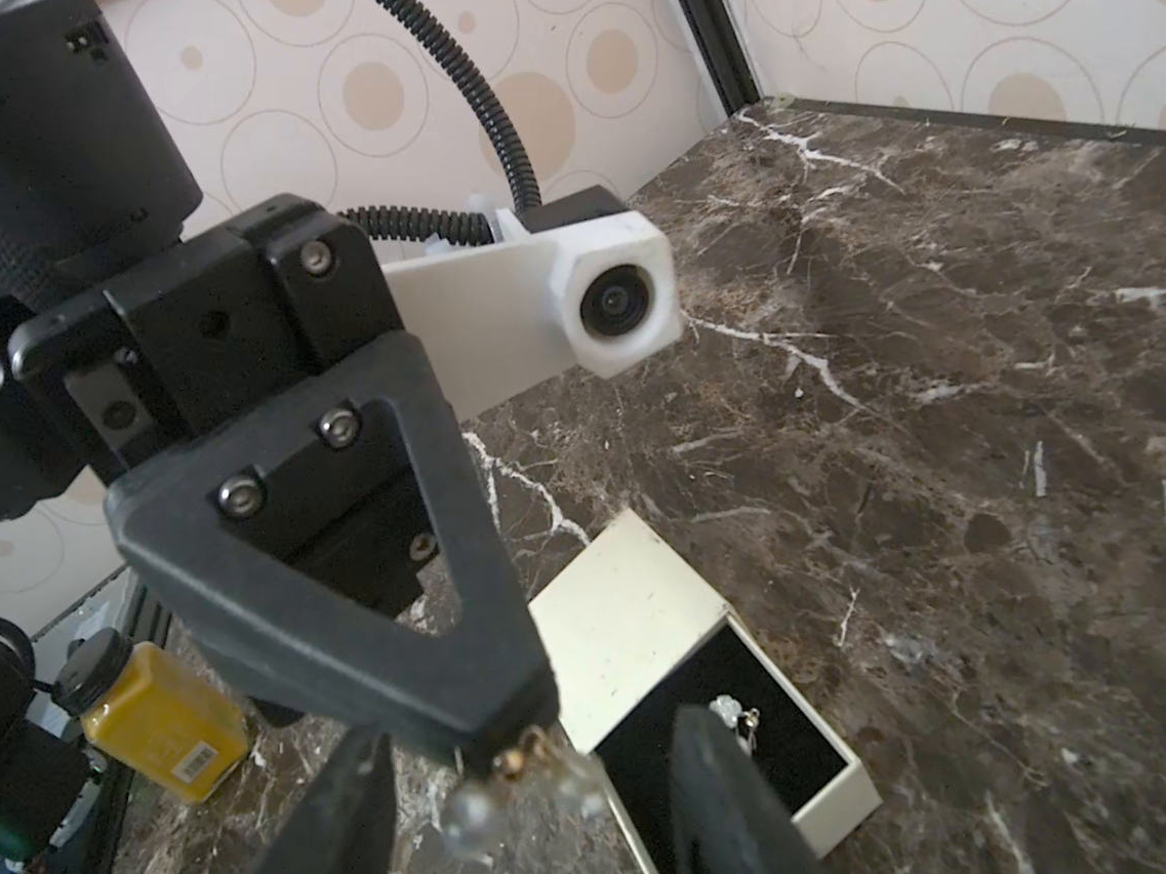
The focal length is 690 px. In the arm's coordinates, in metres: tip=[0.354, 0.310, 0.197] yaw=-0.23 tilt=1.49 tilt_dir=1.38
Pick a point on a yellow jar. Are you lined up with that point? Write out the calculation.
Yellow jar: at (150, 710)
Where the gripper would land if it went straight down: (537, 752)
Gap right in the image ≈ -0.316 m
Gap up in the image ≈ 0.176 m
Image right, in the arm's axes = (cos(yaw), sin(yaw)) = (cos(-0.23), sin(-0.23)) = (0.974, -0.228)
Image up, in the arm's axes = (-sin(yaw), cos(yaw)) = (0.228, 0.974)
Move = gap right × image right + gap up × image up = -0.316 × (0.974, -0.228) + 0.176 × (0.228, 0.974) = (-0.268, 0.243) m
Target = tip + move = (0.354, 0.310) + (-0.268, 0.243) = (0.086, 0.553) m
Length of the move = √((-0.268)² + 0.243²) = 0.362 m
Lined up (within 0.02 m)? 0.362 ≥ 0.02, so no
